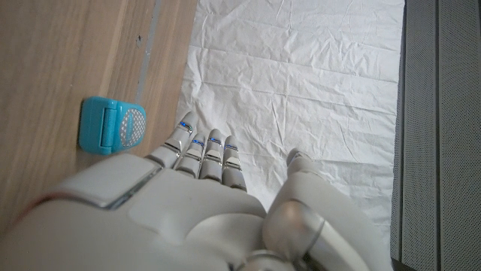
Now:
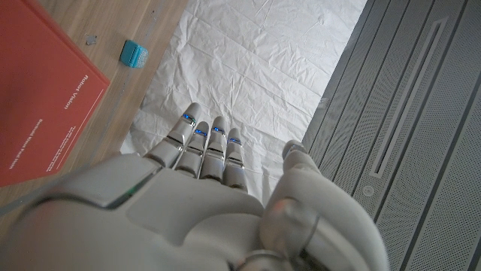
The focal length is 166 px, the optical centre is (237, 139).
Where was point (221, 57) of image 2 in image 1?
[249, 83]
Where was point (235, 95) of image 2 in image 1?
[282, 124]
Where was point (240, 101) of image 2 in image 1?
[290, 130]
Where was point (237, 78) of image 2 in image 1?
[277, 102]
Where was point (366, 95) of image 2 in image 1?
[433, 63]
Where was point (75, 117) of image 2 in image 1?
out of view
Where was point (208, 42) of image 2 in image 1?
[228, 71]
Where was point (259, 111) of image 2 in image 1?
[321, 134]
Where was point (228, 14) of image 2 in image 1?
[243, 29]
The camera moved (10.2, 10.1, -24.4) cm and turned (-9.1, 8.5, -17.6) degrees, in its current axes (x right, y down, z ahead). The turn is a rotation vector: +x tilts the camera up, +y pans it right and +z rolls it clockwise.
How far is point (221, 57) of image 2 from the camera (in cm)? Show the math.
Same point in image 1: (249, 83)
Lens distortion: small, but non-square pixels can throw off triangulation
Depth by eye ~ 78.7 cm
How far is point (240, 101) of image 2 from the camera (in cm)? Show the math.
Same point in image 1: (290, 130)
Lens distortion: small
With the camera's turn undone = (290, 130) rotated by (9.1, -8.5, 17.6) degrees = (269, 117)
Disparity in x = 269 - 240 = 29 px
Pixels from centre = 269 - 237 = 32 px
Depth = (focal length * move right - pixels from centre * move ahead) / disparity = (166 * 10.2 - 32 * (-24.4)) / 29 = (1693.2 - (-780.8)) / 29 = 2474 / 29 = 85.3 cm
